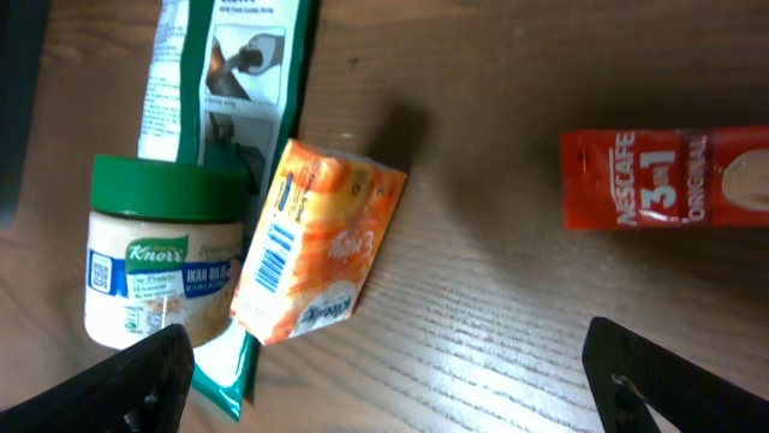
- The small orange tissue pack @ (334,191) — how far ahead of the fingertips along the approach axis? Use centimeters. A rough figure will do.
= 5
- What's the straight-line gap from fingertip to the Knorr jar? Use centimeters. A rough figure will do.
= 12
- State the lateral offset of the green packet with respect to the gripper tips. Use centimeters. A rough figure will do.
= 8 to the left
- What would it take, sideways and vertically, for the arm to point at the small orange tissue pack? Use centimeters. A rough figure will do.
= 2 to the left and 2 up
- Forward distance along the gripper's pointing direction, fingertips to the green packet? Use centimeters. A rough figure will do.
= 16
